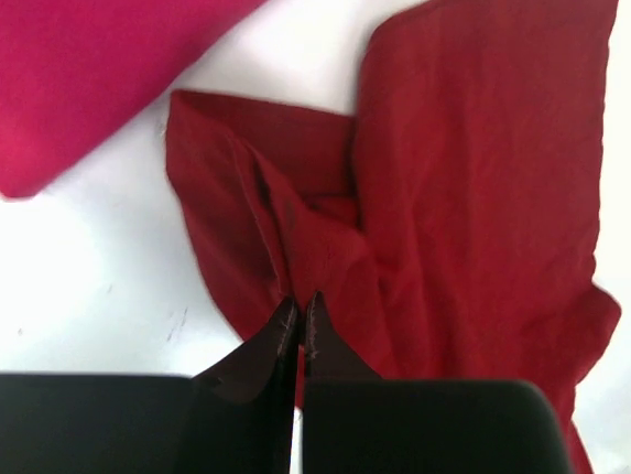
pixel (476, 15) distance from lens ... 9.4 in.
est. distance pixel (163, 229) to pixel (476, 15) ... 8.0 in.
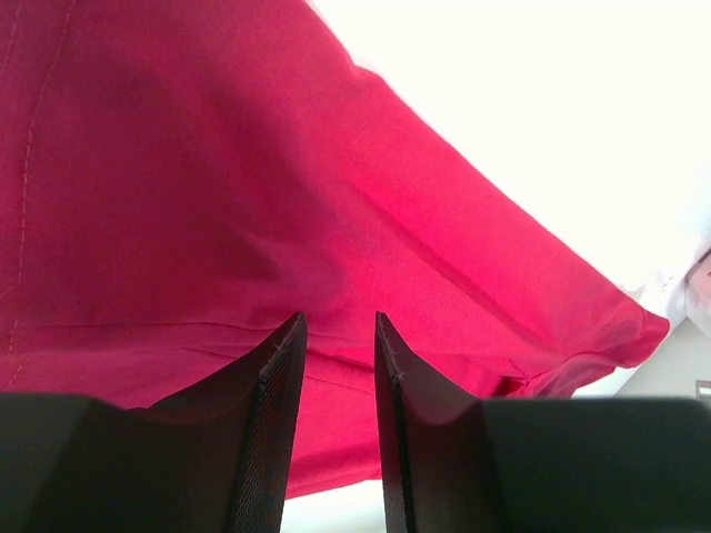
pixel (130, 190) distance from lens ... 4.6 in.
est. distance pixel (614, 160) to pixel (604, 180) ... 0.5 in.
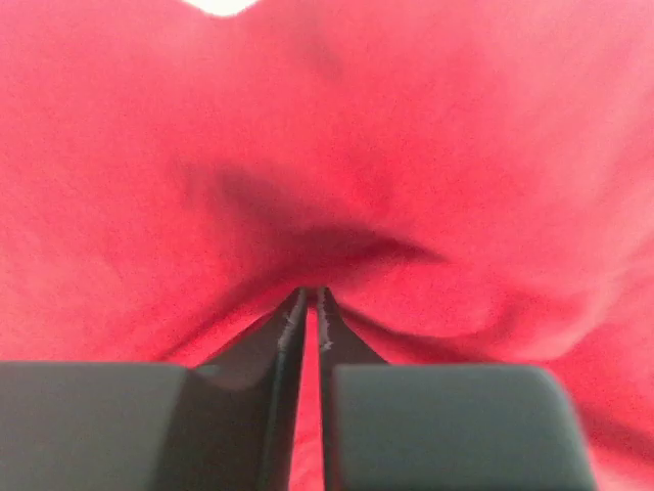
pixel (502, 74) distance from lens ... 5.3 in.
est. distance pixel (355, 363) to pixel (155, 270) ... 3.6 in.
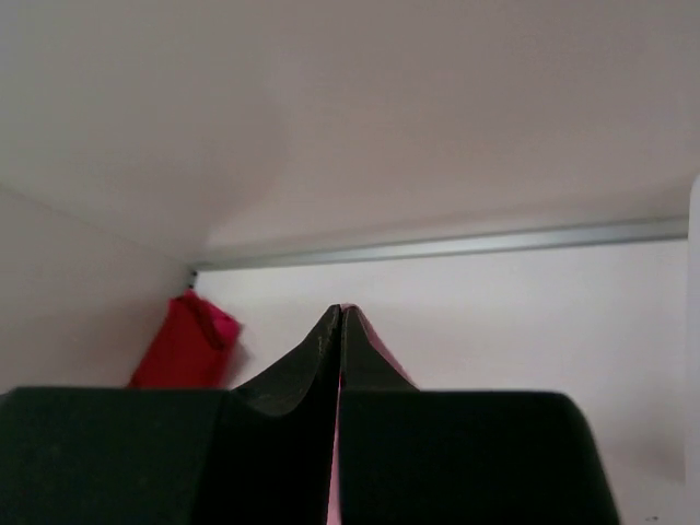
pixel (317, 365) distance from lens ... 3.6 in.
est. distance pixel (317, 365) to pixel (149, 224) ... 30.4 in.
